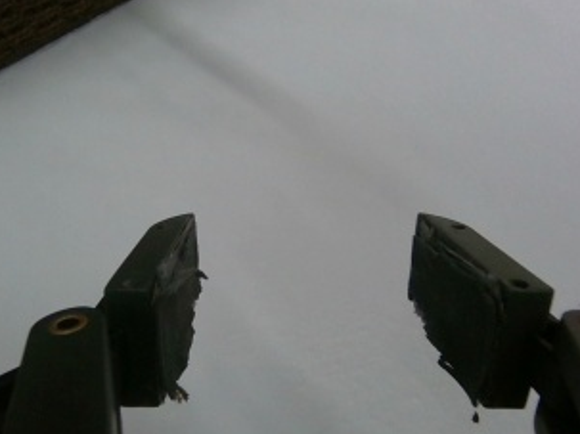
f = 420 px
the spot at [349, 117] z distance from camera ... 26.8 cm
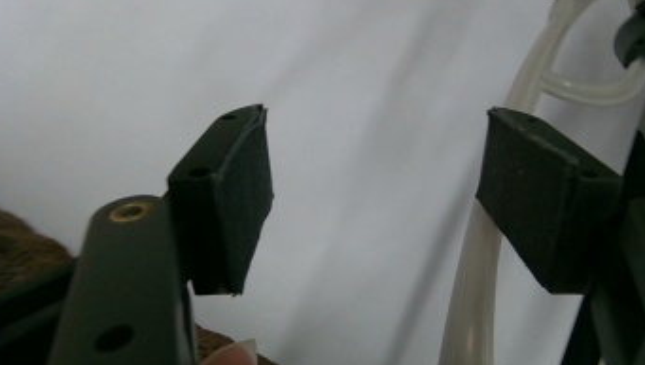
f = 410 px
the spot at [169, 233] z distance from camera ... 7.3 cm
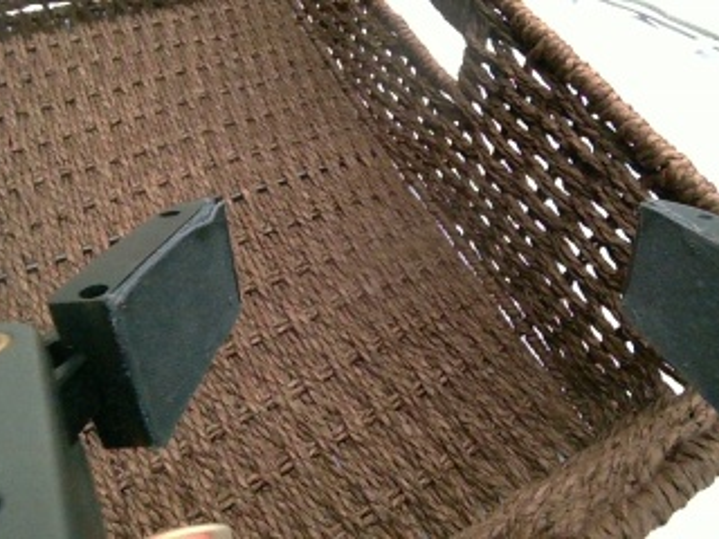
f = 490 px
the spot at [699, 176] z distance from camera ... 11.9 cm
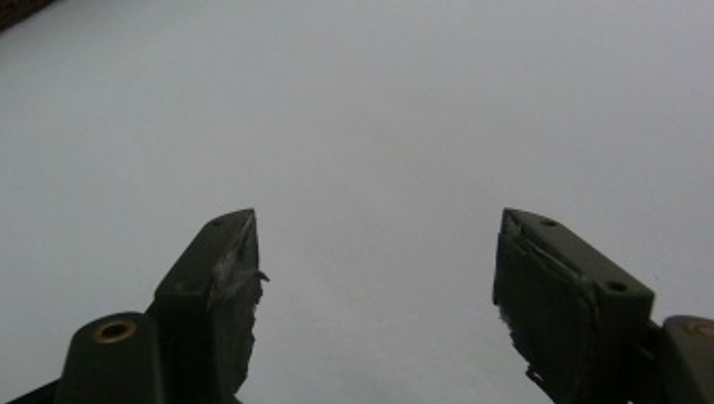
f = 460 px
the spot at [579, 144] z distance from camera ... 23.4 cm
